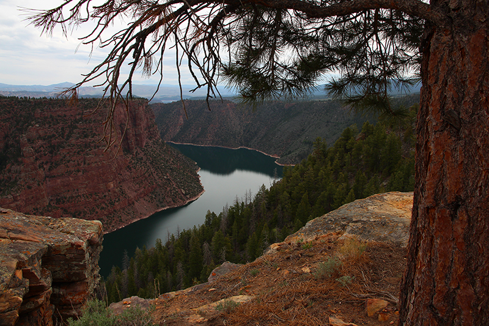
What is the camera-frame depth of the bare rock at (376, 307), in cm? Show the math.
Edges: (366, 303), (388, 303)
Real span across the view ≈ 21.0 cm
Apparent span = 388 − 366 = 22 px
Focal length ≈ 270 px
Depth = focal length × real span ÷ apparent span = 270 × 21.0 ÷ 22 = 257.7 cm
